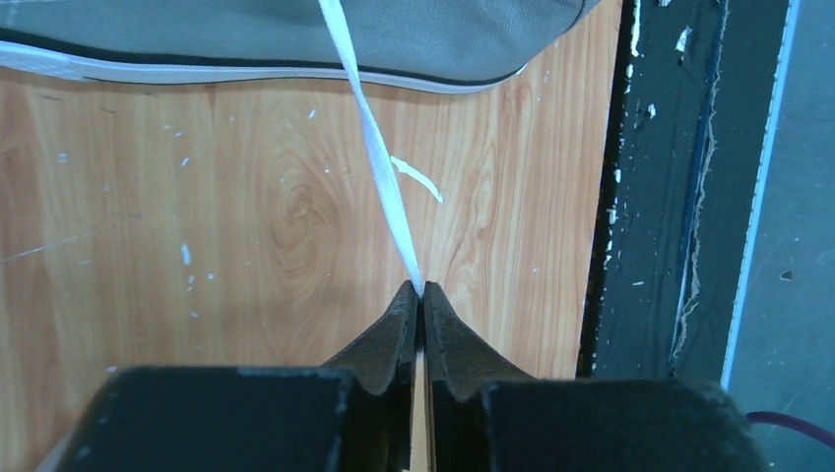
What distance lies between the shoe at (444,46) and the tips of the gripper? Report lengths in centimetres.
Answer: 9.2
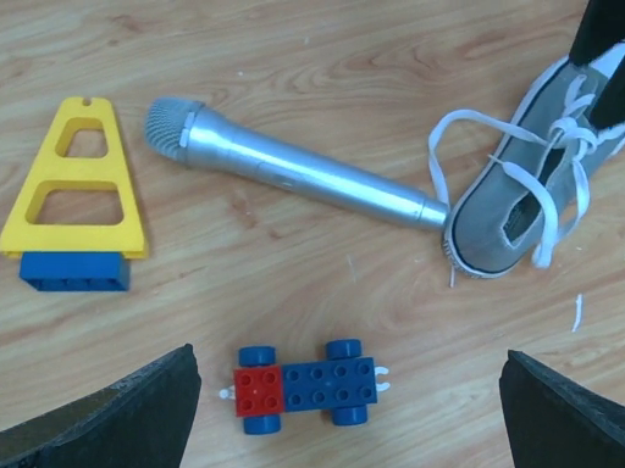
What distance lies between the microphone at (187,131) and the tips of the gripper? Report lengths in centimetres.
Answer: 28.4
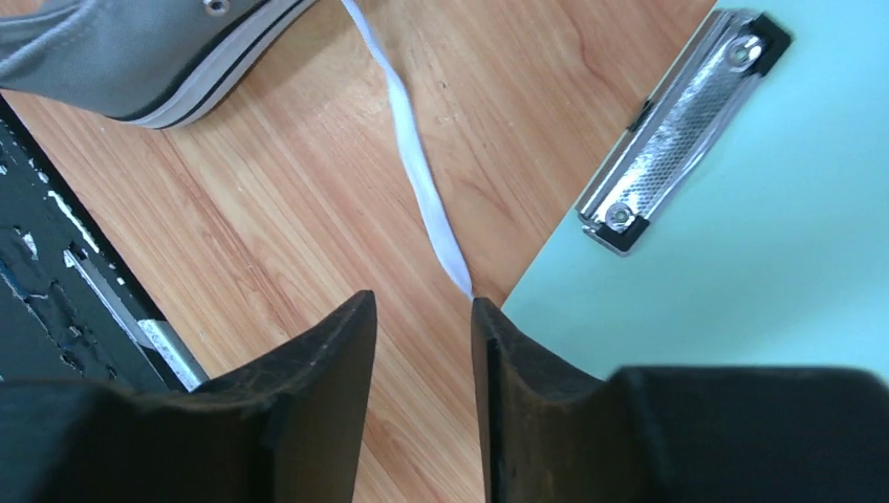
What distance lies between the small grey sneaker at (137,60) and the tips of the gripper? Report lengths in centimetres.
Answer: 13.6
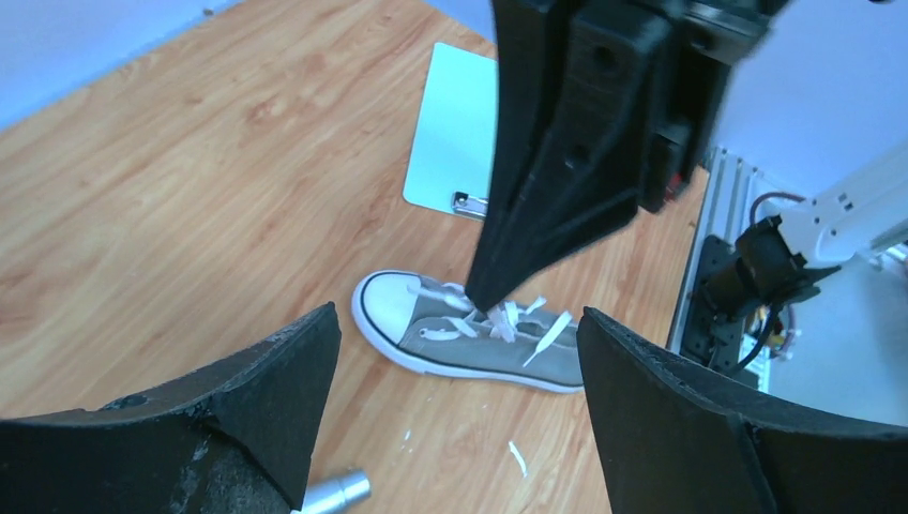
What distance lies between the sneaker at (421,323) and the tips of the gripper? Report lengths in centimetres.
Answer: 28.0
